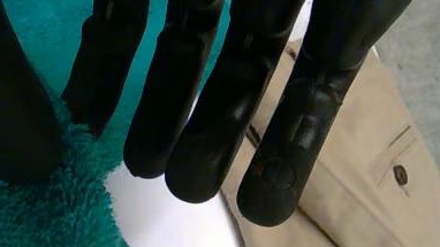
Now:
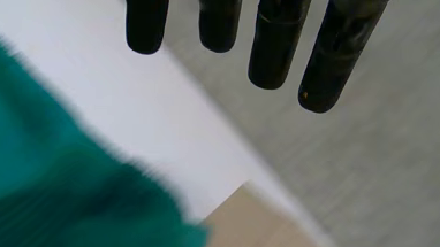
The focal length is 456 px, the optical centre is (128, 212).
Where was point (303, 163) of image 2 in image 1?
[408, 34]
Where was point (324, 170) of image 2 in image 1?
[427, 45]
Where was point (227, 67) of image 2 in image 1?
out of view
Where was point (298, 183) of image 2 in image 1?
[395, 54]
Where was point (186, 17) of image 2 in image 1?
out of view
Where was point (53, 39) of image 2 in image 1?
out of view
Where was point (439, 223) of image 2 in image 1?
out of view
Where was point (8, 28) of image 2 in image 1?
out of view
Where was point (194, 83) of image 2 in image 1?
out of view
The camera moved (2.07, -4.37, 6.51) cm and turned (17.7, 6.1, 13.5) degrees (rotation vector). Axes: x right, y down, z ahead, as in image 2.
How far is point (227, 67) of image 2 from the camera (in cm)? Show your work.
In image 1: out of view, so can't triangulate
Estimated depth: about 59.1 cm
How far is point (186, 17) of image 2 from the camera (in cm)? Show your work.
In image 1: out of view, so can't triangulate
Estimated depth: about 59.6 cm
